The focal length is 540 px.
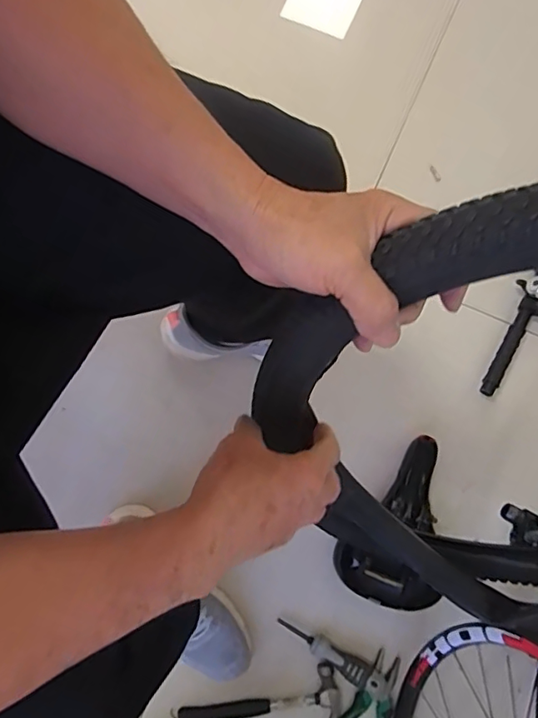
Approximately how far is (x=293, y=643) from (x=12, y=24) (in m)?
0.785

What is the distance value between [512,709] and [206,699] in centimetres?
40.5

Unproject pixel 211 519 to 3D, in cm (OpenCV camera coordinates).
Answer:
(-3.6, 10.1, 34.0)

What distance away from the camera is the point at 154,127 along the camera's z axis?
12.09 inches

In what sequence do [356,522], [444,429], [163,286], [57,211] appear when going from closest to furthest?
[57,211], [163,286], [356,522], [444,429]

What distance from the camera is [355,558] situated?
2.496 ft

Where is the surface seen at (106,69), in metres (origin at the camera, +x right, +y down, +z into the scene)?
(-0.089, -0.157, 0.294)

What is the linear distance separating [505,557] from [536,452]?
273 millimetres

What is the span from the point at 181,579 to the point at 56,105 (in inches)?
11.19

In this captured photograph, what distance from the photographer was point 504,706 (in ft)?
2.093

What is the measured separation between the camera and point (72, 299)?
1.393 feet

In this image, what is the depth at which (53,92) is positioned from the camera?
12.00 inches

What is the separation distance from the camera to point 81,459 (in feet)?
2.871

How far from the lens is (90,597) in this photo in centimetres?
29.1

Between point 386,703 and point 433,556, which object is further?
point 386,703

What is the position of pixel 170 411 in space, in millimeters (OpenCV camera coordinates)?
(-169, 89, 929)

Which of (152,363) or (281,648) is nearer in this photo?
(281,648)

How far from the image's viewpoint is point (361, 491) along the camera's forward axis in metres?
0.551

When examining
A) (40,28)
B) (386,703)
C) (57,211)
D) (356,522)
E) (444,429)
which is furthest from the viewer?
(444,429)

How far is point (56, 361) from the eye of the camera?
1.384ft

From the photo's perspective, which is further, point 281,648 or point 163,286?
point 281,648

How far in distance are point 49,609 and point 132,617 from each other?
0.170 ft

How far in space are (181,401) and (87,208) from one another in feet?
1.814
